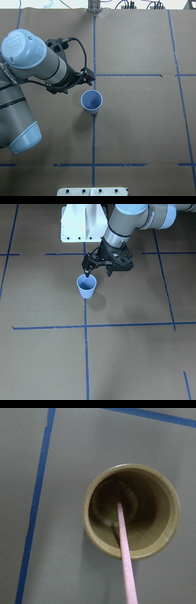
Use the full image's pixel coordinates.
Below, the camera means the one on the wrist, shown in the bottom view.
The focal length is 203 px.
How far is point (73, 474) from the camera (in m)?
0.294
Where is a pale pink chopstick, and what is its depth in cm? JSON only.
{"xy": [123, 527], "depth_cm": 19.5}
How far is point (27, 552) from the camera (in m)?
0.301
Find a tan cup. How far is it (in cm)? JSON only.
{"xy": [85, 514], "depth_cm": 17.2}
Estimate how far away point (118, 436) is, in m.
0.291
